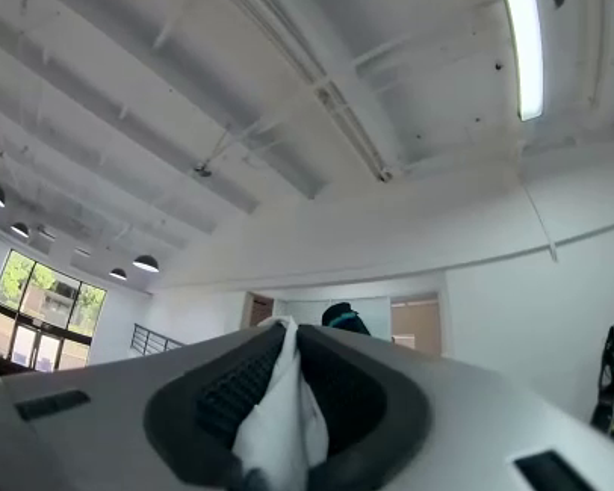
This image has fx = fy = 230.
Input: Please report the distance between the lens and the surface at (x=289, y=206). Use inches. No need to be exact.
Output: About 143 in
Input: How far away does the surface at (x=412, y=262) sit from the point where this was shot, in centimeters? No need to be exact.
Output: About 230 cm
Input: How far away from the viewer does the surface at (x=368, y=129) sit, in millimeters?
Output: About 2083 mm
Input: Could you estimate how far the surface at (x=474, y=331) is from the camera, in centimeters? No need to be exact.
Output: About 184 cm
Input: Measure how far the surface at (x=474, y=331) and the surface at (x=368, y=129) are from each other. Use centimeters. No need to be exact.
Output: About 222 cm
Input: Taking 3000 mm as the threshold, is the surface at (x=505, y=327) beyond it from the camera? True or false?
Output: False
